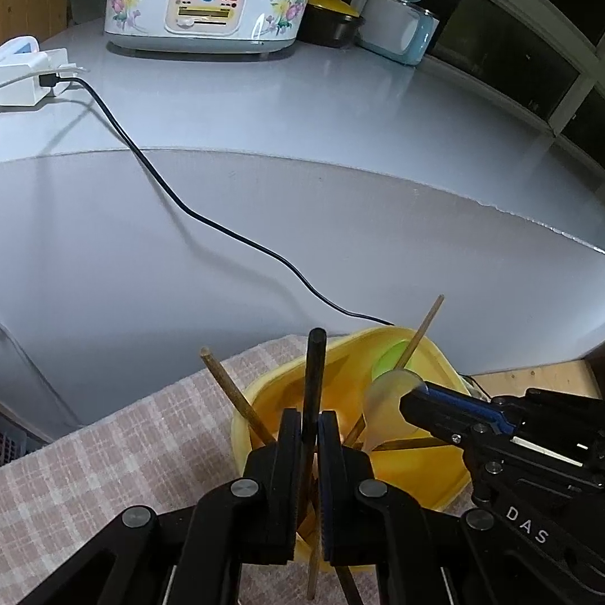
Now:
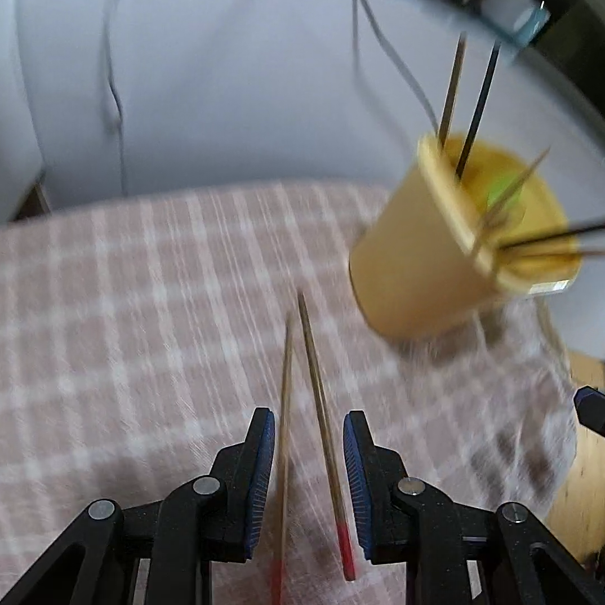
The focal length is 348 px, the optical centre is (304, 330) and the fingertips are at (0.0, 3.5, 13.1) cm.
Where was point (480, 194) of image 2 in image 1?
[361, 371]
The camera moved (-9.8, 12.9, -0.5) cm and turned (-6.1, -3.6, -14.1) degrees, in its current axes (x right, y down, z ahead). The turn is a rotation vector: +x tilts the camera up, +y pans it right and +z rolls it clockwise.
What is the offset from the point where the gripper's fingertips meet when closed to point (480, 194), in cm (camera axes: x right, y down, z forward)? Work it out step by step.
In image 1: (361, 371)
Lens distortion: too large to triangulate
Depth ≈ 24.7 cm
Right of the camera ≈ 14.7 cm
Down from the camera ≈ -11.4 cm
Offset = (right, down, depth) - fingertips = (14.7, -11.4, 24.7) - (0.0, 3.5, 13.1) = (14.7, -14.9, 11.6) cm
Would the fingertips close on that exact spot? no
